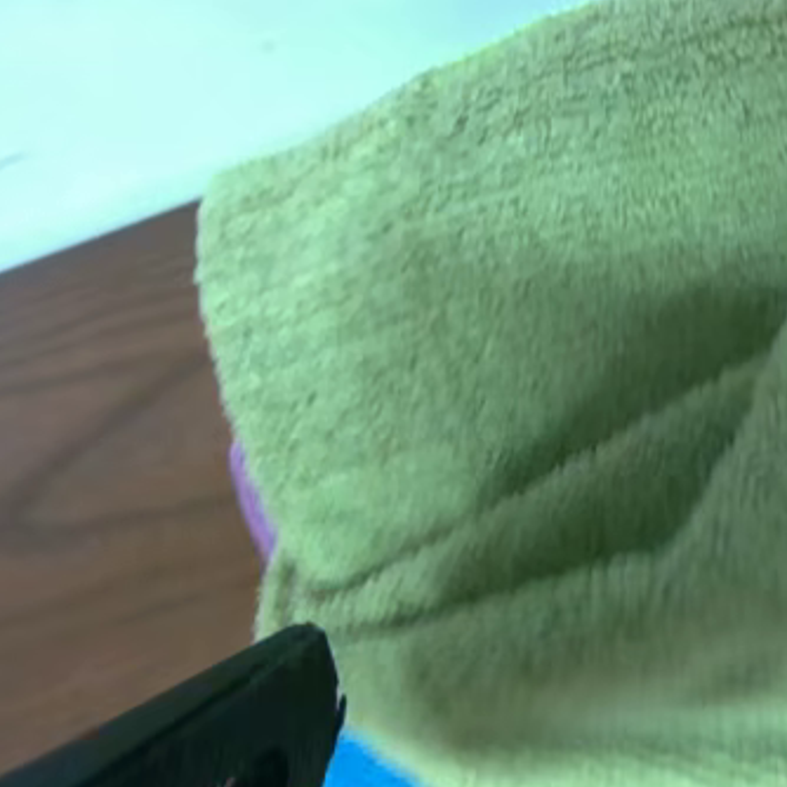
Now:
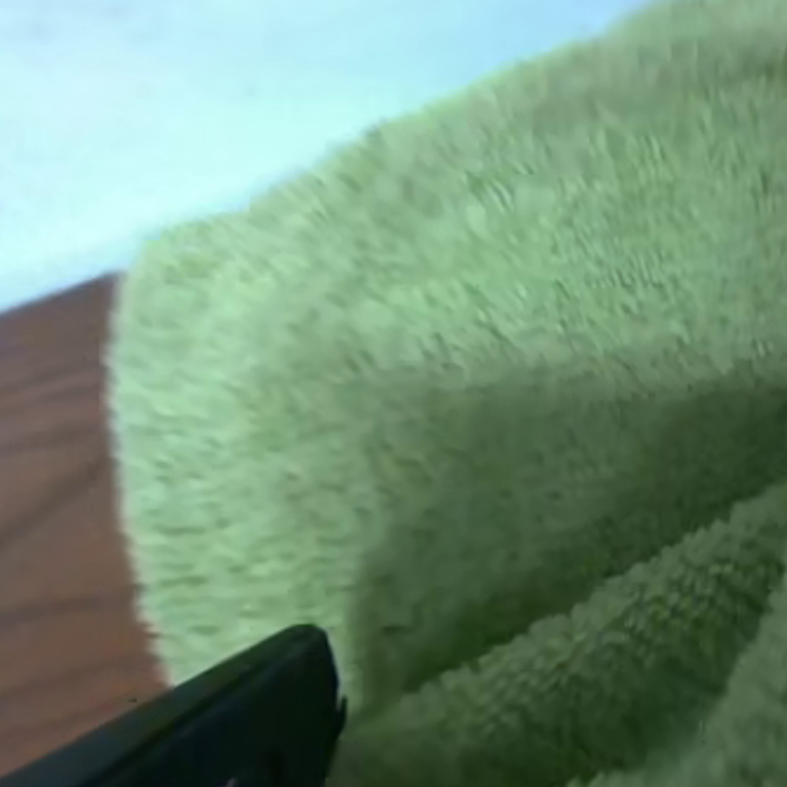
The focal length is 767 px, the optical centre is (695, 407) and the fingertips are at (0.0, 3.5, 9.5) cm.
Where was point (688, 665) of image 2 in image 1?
[685, 482]
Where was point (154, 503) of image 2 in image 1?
[248, 389]
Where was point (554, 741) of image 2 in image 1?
[583, 545]
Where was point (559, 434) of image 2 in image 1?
[584, 320]
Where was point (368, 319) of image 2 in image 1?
[432, 228]
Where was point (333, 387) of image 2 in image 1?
[405, 283]
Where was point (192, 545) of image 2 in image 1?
[284, 419]
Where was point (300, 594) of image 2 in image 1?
[380, 450]
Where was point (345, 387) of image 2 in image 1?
[415, 283]
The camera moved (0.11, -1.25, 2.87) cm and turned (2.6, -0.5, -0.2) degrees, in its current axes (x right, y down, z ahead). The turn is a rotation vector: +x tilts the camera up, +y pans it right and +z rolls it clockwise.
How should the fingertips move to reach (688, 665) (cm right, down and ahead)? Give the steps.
In image 1: (685, 482)
Lens distortion: small
Corrected for the turn = (685, 482) rotated by (-2.6, 0.5, 0.2) degrees = (691, 517)
Shift in y = 517 - 665 = -148 px
Pixels from centre = 517 - 407 = 110 px
Depth = (focal length * move down - pixels from centre * move ahead) / shift = (767 * (-1.25) - 110 * 2.87) / (-148) = (-958.75 - 315.7) / (-148) = -1274.45 / (-148) = 8.6 cm
Right of the camera = (x - centre x) * depth / focal length = (688 - 695) * 8.6 / 767 = -0.1 cm
Down from the camera = (y - centre y) * depth / focal length = (665 - 407) * 8.6 / 767 = 2.9 cm
From the fingertips = (right, down, depth) - fingertips = (-0.1, 2.9, 8.6) - (0.0, 3.5, 9.5) = (-0.1, -0.6, -0.9) cm
Between the fingers? yes
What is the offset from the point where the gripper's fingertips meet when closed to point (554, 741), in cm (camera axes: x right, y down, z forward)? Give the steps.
In image 1: (583, 545)
Lens distortion: small
Corrected for the turn = (583, 545) rotated by (-2.6, 0.5, 0.2) degrees = (588, 581)
Shift in y = 581 - 741 = -160 px
Pixels from centre = 581 - 407 = 174 px
Depth = (focal length * move down - pixels from centre * move ahead) / shift = (767 * (-1.25) - 174 * 2.87) / (-160) = (-958.75 - 499.38) / (-160) = -1458.13 / (-160) = 9.1 cm
Right of the camera = (x - centre x) * depth / focal length = (554 - 695) * 9.1 / 767 = -1.7 cm
Down from the camera = (y - centre y) * depth / focal length = (741 - 407) * 9.1 / 767 = 4.0 cm
From the fingertips = (right, down, depth) - fingertips = (-1.7, 4.0, 9.1) - (0.0, 3.5, 9.5) = (-1.7, 0.5, -0.4) cm
Between the fingers? yes
